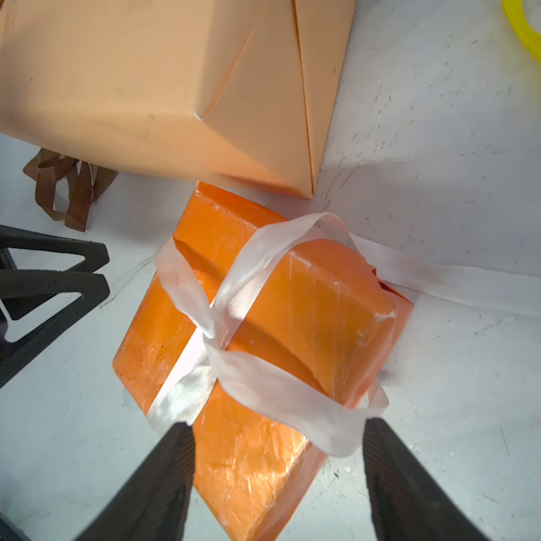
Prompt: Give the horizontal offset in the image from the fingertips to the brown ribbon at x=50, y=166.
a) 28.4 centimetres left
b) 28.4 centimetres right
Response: a

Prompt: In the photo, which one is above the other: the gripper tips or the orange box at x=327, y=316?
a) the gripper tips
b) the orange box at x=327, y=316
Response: b

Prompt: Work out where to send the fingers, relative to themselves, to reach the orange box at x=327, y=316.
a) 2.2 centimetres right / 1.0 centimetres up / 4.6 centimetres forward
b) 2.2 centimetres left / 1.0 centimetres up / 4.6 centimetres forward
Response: a

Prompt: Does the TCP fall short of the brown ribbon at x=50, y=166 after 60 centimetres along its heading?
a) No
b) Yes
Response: a

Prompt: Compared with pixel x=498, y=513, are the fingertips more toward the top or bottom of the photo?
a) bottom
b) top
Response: b

